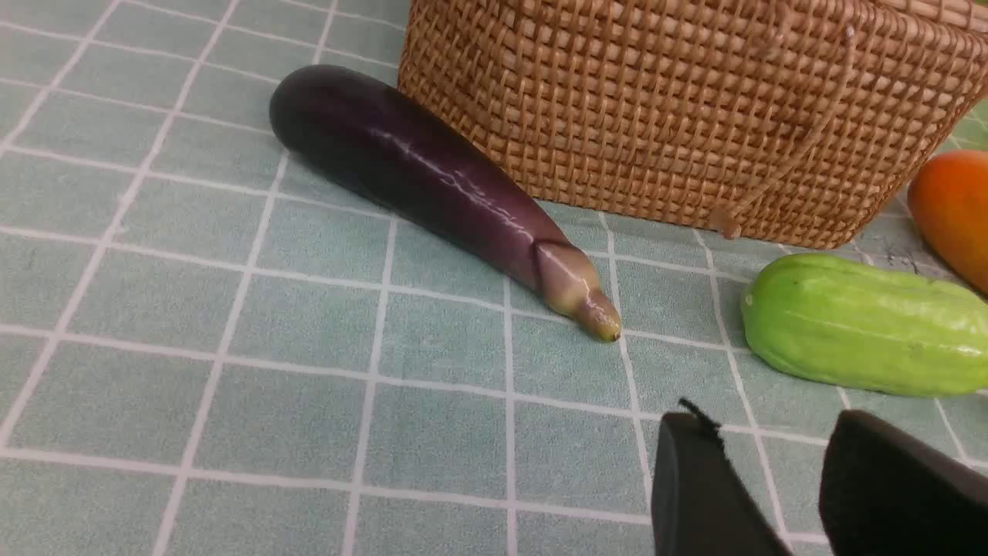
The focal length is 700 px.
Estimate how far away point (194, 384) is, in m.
0.220
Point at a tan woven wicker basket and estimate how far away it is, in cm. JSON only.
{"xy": [656, 116], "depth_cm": 28.6}
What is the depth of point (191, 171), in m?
0.285
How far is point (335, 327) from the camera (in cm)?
25.1
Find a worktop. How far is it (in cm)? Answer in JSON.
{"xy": [231, 432], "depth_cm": 21.3}
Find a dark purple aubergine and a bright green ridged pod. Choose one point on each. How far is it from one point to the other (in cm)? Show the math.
Dark purple aubergine: at (431, 177), depth ≈ 26.7 cm
Bright green ridged pod: at (864, 331), depth ≈ 26.7 cm
Offset across the image ≈ 17.5 cm
Depth offset = 26.7 − 26.7 = 0.0 cm
Distance = √(offset across the image² + depth offset²) = √(17.5² + 0.0²) = 17.5 cm
